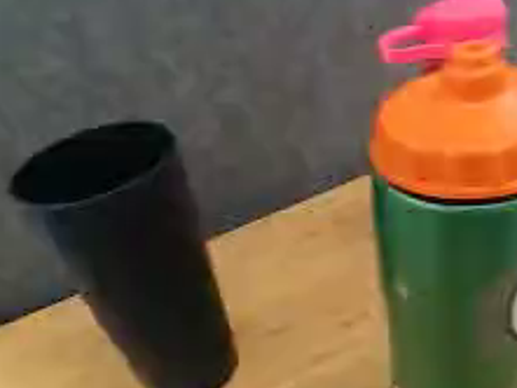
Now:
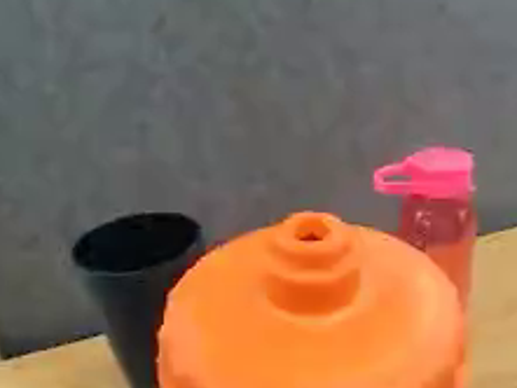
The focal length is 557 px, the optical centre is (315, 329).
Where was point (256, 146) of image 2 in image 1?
[222, 36]
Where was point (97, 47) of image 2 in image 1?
out of view
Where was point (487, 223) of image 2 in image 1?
hidden
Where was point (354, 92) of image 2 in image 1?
out of view
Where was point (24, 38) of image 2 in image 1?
out of view
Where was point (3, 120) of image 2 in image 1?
out of view
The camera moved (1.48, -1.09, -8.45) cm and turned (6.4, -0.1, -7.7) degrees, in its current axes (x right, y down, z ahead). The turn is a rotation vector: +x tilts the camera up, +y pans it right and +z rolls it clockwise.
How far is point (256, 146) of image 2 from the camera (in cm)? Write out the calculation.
Match in image 1: (222, 36)
Lens distortion: small
Corrected for the turn = (222, 36) rotated by (-6.4, 0.1, 7.7) degrees = (262, 102)
Shift in y = 102 - 146 = -44 px
Pixels from centre = 102 - 329 = -227 px
Depth = (focal length × move down - pixels from centre × move ahead) / shift = (557 × (-1.09) - (-227) × (-8.45)) / (-44) = (-607.13 - 1918.15) / (-44) = -2525.28 / (-44) = 57.4 cm
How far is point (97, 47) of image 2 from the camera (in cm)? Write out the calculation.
Match in image 1: out of view, so can't triangulate
Depth by eye ≈ 47.1 cm
